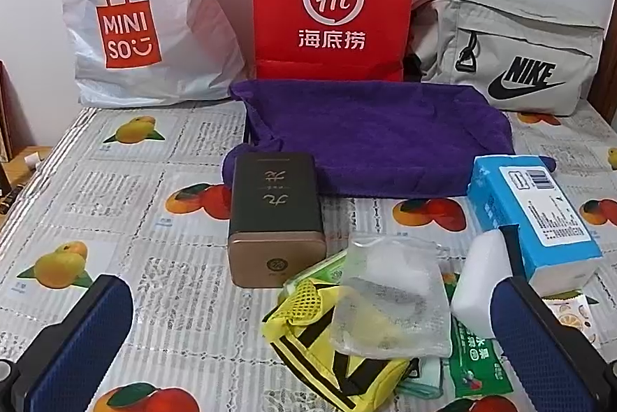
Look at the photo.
Prompt: To reach the green wipes packet, which way would the brown tin box at pixel 277,223 need to slide across the image, right or left?
Response: right

Prompt: left or right: which way does the grey Nike pouch go to reach the brown tin box at pixel 277,223?
Response: left

Prompt: On screen, must the brown tin box at pixel 277,223 move down or up to reach the grey Nike pouch?
Response: up

Prompt: Would moving the white Miniso bag at pixel 142,1 left or right bring it to the horizontal centre of the image?
Response: right

Prompt: Would a person carrying the folded purple towel at pixel 369,135 over to the green wipes packet have to move it toward the right or the left side of the photo?
Response: right

